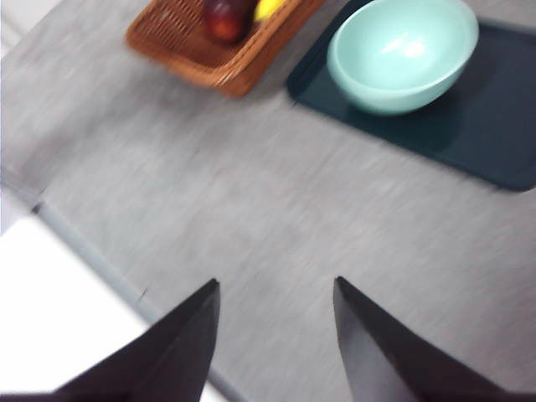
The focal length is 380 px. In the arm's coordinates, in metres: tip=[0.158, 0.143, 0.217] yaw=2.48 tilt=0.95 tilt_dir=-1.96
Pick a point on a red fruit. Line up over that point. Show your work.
Red fruit: pixel (228, 18)
Going straight down, the gripper lands at: (364, 365)
Offset right in the picture ≈ -0.110 m
Offset up in the picture ≈ 0.378 m
Picture right, in the arm's axes = (cos(yaw), sin(yaw)) = (cos(2.48), sin(2.48)) = (-0.789, 0.614)
Picture up, in the arm's axes = (-sin(yaw), cos(yaw)) = (-0.614, -0.789)
Move = offset right × picture right + offset up × picture up = -0.110 × (-0.789, 0.614) + 0.378 × (-0.614, -0.789) = (-0.145, -0.366) m
Target = tip + move = (0.158, 0.143) + (-0.145, -0.366) = (0.013, -0.223) m
Distance to move = √((-0.145)² + (-0.366)²) = 0.394 m
Lined up already (within 0.02 m)? 0.394 ≥ 0.02, so no
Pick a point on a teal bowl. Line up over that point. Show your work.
Teal bowl: pixel (399, 52)
Going straight down, the gripper lands at: (364, 365)
Offset right in the picture ≈ 0.070 m
Offset up in the picture ≈ 0.293 m
Picture right, in the arm's axes = (cos(yaw), sin(yaw)) = (cos(2.48), sin(2.48)) = (-0.789, 0.614)
Picture up, in the arm's axes = (-sin(yaw), cos(yaw)) = (-0.614, -0.789)
Move = offset right × picture right + offset up × picture up = 0.070 × (-0.789, 0.614) + 0.293 × (-0.614, -0.789) = (-0.235, -0.188) m
Target = tip + move = (0.158, 0.143) + (-0.235, -0.188) = (-0.077, -0.045) m
Distance to move = √((-0.235)² + (-0.188)²) = 0.301 m
Lined up already (within 0.02 m)? 0.301 ≥ 0.02, so no
